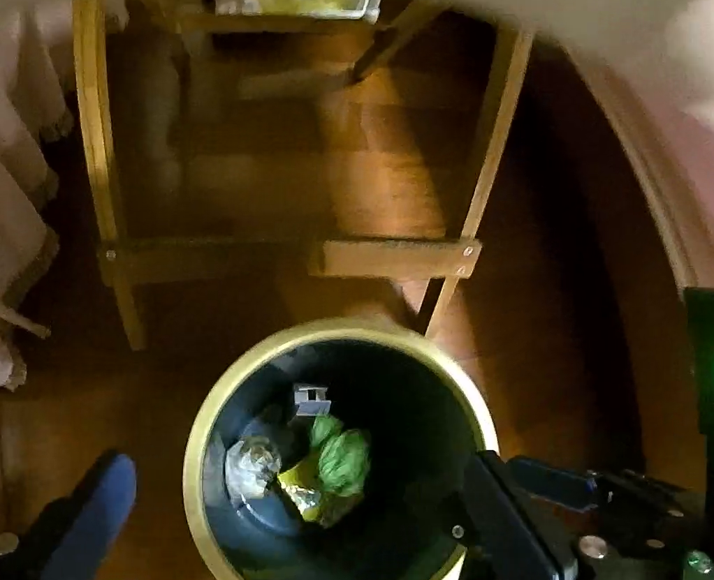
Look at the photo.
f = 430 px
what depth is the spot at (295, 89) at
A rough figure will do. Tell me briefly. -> The camera is separated from the spot at (295, 89) by 29 in.
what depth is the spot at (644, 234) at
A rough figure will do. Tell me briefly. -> The camera is separated from the spot at (644, 234) by 22 in.
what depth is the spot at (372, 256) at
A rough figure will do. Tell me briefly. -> The camera is separated from the spot at (372, 256) by 18 in.
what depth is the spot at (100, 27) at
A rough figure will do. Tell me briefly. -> The camera is separated from the spot at (100, 27) by 10 in.
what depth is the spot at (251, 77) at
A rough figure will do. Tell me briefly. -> The camera is separated from the spot at (251, 77) by 28 in.
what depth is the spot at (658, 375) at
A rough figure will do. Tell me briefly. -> The camera is separated from the spot at (658, 375) by 21 in.
